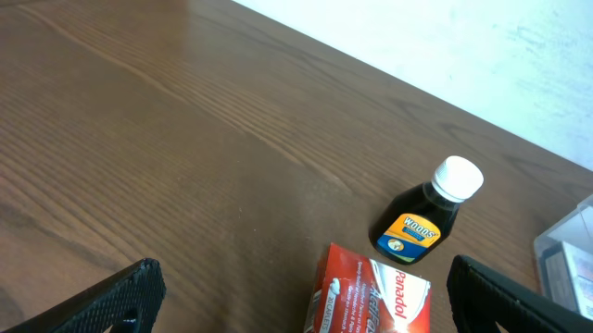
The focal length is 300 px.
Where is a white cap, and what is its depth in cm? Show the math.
Position in the image: (458, 179)
Edges: (441, 195), (472, 163)
Size in the image = sqrt((472 - 441)^2 + (195 - 163)^2) = 45 px
True size: about 3.4 cm
Depth = focal length * true size / size in the image = 300 * 3.4 / 45 = 22.7 cm
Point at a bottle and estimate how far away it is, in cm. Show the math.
Position in the image: (412, 227)
Edges: (410, 189), (448, 233)
Size in the image = sqrt((448 - 410)^2 + (233 - 189)^2) = 58 px
True size: about 4.6 cm
Depth = focal length * true size / size in the image = 300 * 4.6 / 58 = 23.8 cm
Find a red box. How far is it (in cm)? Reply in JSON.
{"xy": [372, 297], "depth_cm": 21.4}
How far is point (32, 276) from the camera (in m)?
0.198
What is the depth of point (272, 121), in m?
0.382
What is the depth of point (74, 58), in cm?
36.4
